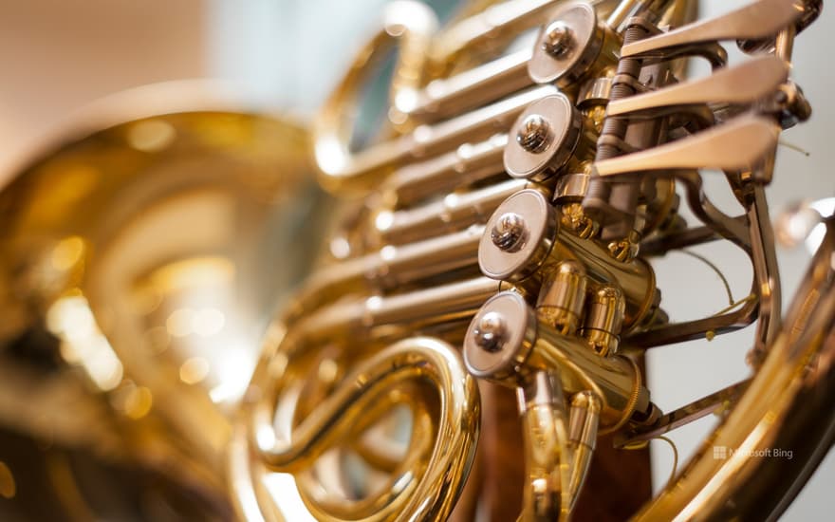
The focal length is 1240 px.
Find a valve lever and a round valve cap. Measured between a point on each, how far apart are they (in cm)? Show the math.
Valve lever: pixel (703, 150), depth ≈ 41.9 cm
Round valve cap: pixel (543, 138), depth ≈ 47.5 cm
Offset in the image plane ≈ 4.9 cm
Depth offset = 47.5 - 41.9 = 5.6 cm
Total distance = √(offset in the image plane² + depth offset²) = √(4.9² + 5.6²) = 7.4 cm
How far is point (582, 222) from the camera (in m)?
0.470
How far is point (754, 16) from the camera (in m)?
0.434
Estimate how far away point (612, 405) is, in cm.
46.4
